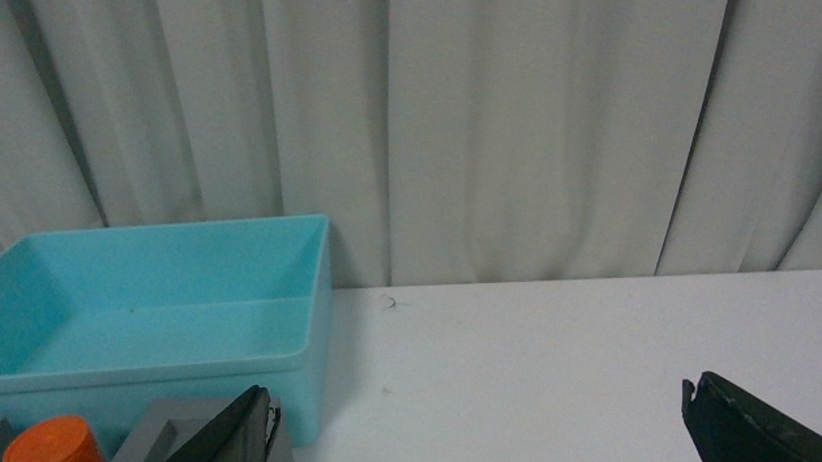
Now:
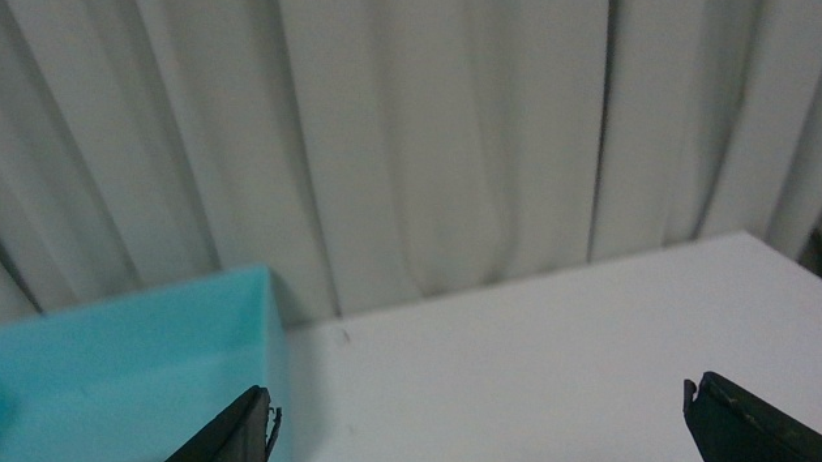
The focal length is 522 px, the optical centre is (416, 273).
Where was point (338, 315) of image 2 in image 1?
[389, 279]
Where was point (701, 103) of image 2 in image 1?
[813, 120]
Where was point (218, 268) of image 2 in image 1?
[281, 213]
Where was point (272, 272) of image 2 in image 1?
[332, 226]
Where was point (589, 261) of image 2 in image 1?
[657, 271]
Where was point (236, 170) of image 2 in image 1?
[318, 111]
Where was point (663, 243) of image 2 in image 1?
[741, 268]
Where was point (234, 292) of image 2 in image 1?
[291, 237]
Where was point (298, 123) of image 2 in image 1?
[387, 73]
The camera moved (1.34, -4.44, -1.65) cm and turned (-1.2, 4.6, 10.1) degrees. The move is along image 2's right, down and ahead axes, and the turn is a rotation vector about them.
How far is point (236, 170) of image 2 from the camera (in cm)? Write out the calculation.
In image 1: (318, 111)
Lens distortion: small
Corrected for the turn = (318, 111) rotated by (1.2, -4.6, -10.1) degrees = (244, 120)
Disparity in y = 120 − 170 = -50 px
Pixels from centre = 120 − 273 = -153 px
Depth = (focal length × move down − pixels from centre × move ahead) ÷ disparity = (522 × (-4.44) − (-153) × (-1.65)) ÷ (-50) = (-2317.68 − 252.45) ÷ (-50) = -2570.13 ÷ (-50) = 51.4 cm
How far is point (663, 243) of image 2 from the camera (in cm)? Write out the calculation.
In image 1: (741, 268)
Lens distortion: small
Corrected for the turn = (741, 268) rotated by (1.2, -4.6, -10.1) degrees = (680, 207)
Disparity in y = 207 − 243 = -36 px
Pixels from centre = 207 − 273 = -66 px
Depth = (focal length × move down − pixels from centre × move ahead) ÷ disparity = (522 × (-4.44) − (-66) × (-1.65)) ÷ (-36) = (-2317.68 − 108.9) ÷ (-36) = -2426.58 ÷ (-36) = 67.4 cm
